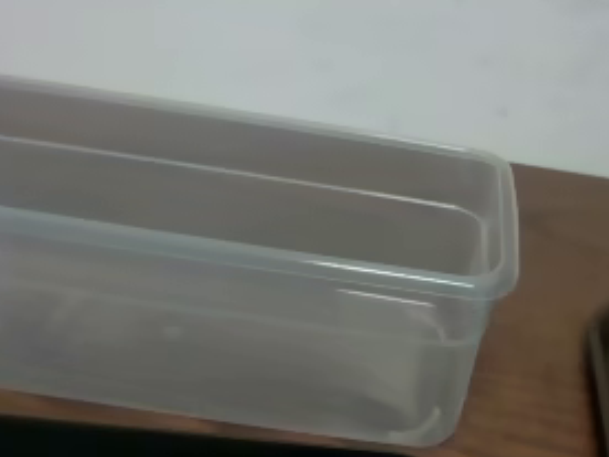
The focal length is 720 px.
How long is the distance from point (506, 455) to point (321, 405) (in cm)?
8.9

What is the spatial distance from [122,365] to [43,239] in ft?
0.214

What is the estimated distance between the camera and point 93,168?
0.421m

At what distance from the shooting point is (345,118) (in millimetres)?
622

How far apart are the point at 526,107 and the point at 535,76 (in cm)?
2.6

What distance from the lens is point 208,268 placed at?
283mm

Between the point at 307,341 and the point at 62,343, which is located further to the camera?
the point at 62,343

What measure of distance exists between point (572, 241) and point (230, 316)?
0.294 meters

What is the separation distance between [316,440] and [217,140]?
166mm

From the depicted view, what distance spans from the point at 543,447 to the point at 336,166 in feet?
0.580

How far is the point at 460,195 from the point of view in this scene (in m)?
0.371

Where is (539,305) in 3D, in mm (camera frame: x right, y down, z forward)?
(142, 47, 417)

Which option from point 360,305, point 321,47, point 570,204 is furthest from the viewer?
point 321,47

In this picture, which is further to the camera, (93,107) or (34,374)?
(93,107)

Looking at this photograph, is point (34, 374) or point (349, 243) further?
point (349, 243)

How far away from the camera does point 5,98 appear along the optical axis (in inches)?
16.25

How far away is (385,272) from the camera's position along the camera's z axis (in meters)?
0.268

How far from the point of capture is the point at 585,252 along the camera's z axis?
0.476m

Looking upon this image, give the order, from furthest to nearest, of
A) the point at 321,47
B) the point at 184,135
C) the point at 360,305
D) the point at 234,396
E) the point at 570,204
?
1. the point at 321,47
2. the point at 570,204
3. the point at 184,135
4. the point at 234,396
5. the point at 360,305

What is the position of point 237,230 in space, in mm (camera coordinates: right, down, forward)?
(-35, 2, 416)

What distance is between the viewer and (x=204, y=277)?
0.286 meters

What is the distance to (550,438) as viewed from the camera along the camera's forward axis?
0.323 meters

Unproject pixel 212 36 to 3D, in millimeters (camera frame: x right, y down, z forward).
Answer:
(-71, -156, 618)
